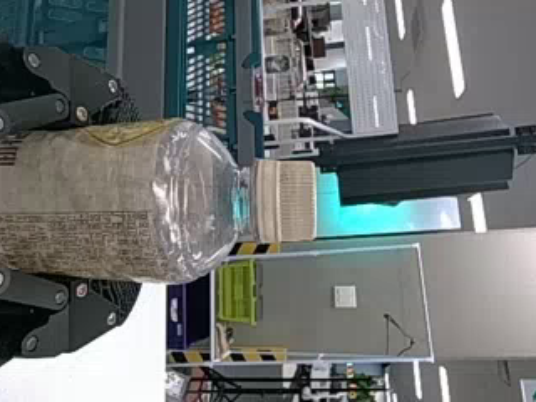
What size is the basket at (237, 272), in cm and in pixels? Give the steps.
Physical size ~ 31.5 cm
Edge pixels: (237, 262), (237, 322)
Size in pixels = 322 - 262 = 60 px
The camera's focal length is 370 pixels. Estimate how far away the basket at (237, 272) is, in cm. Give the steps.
Depth = focal length * physical size / size in pixels = 370 * 31.5 / 60 = 194.2 cm
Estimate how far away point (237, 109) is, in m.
0.571
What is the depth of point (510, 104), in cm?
309.9
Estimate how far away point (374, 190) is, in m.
1.574
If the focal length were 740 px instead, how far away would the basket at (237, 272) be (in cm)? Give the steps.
Depth = focal length * physical size / size in pixels = 740 * 31.5 / 60 = 388.5 cm
